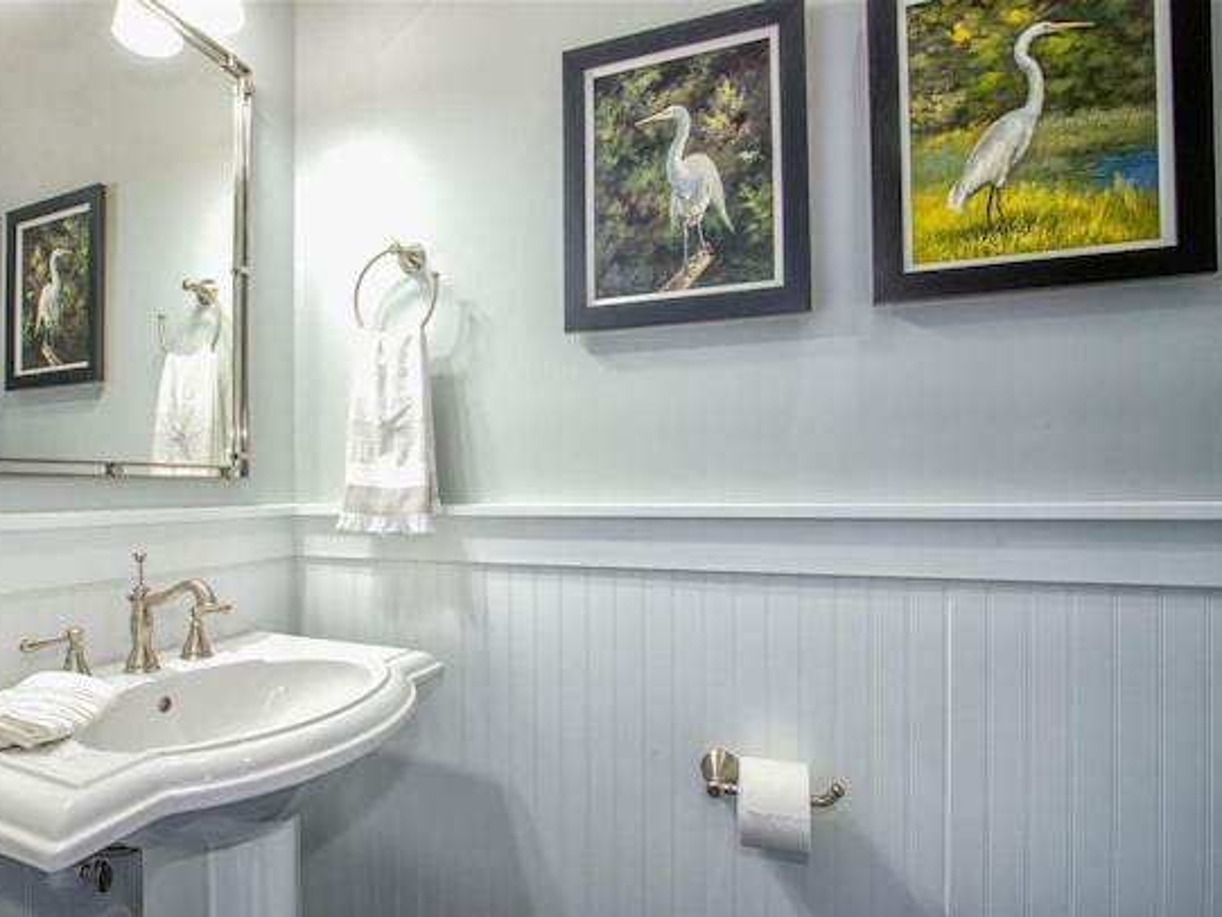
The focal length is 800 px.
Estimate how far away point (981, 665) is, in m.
1.109
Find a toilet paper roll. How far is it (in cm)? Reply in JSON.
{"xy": [773, 805], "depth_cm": 110.4}
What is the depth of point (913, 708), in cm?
113.8
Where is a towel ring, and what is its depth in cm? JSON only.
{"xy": [407, 267], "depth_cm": 144.6}
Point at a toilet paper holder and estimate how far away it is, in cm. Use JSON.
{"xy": [728, 778], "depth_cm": 120.0}
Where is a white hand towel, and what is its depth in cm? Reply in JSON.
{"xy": [389, 437], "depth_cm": 138.1}
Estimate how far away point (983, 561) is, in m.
1.100
